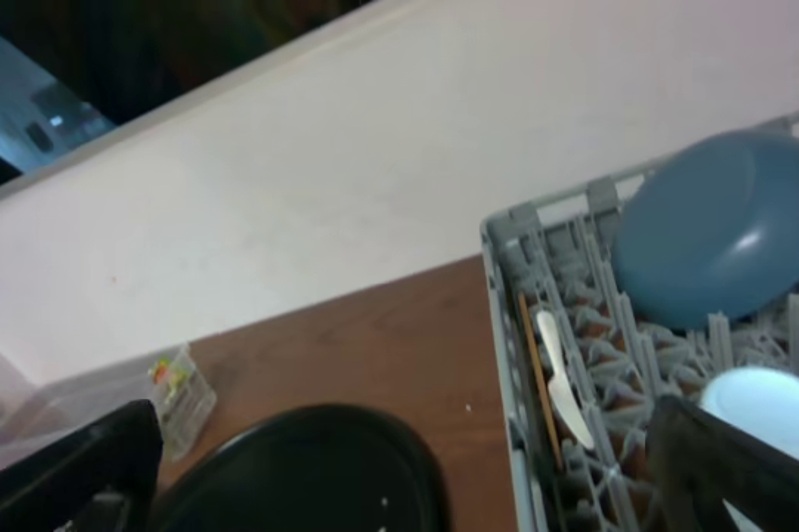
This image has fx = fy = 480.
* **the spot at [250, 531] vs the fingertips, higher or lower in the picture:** lower
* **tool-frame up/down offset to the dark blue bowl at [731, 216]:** down: 5 cm
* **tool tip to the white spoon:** 37 cm
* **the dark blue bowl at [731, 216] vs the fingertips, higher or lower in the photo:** higher
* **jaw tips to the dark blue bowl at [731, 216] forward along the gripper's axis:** 28 cm
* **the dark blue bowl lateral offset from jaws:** right: 25 cm
